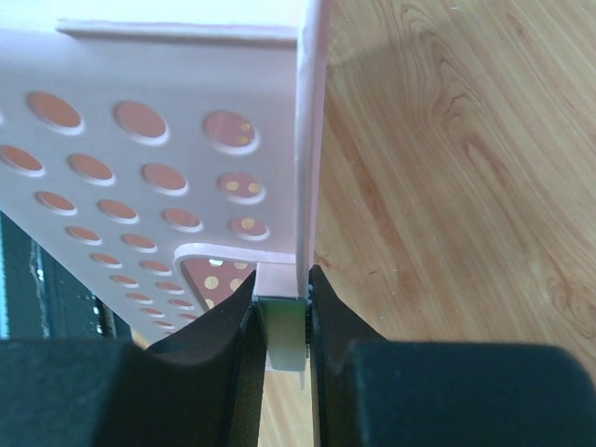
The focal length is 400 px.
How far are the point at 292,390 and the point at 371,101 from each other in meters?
0.265

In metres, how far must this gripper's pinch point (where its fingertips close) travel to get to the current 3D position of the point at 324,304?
0.049

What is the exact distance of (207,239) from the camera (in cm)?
10.8

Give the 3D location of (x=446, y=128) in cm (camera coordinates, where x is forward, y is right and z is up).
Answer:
(34.2, 12.9, 8.3)

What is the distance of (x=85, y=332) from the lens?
0.412 meters

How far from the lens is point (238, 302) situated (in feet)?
0.342

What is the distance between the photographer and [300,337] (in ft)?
0.411

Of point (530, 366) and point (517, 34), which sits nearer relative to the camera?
point (530, 366)

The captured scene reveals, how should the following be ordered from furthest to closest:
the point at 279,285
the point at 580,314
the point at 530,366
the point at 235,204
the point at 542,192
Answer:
the point at 542,192 > the point at 580,314 > the point at 279,285 > the point at 235,204 > the point at 530,366

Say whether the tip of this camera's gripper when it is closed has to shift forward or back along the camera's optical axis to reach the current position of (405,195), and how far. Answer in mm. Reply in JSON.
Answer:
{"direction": "forward", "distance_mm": 190}

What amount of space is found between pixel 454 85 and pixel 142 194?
1.090ft

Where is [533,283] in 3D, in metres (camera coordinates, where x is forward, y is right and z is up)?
(0.291, 0.174, -0.044)

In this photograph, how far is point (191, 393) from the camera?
0.050m

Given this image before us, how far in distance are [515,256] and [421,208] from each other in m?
0.080

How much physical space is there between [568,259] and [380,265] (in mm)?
137

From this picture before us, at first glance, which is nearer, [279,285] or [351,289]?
[279,285]

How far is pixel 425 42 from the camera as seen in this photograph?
1.211ft

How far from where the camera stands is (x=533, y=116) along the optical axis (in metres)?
0.320

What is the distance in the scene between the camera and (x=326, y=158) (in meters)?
0.373

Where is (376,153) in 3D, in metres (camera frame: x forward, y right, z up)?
(0.358, 0.071, 0.063)

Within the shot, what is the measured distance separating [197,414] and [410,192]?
30.9 cm

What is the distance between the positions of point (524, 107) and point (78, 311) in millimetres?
467

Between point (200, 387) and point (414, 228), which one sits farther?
point (414, 228)

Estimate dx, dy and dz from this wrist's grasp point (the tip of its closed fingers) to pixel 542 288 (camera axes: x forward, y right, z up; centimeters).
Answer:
(13.9, 18.2, -2.9)

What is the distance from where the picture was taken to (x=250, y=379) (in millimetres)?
90

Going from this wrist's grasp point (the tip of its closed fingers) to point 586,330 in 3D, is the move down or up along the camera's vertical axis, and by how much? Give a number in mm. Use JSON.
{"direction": "down", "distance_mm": 56}

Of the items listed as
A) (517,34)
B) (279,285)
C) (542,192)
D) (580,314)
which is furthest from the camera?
(517,34)
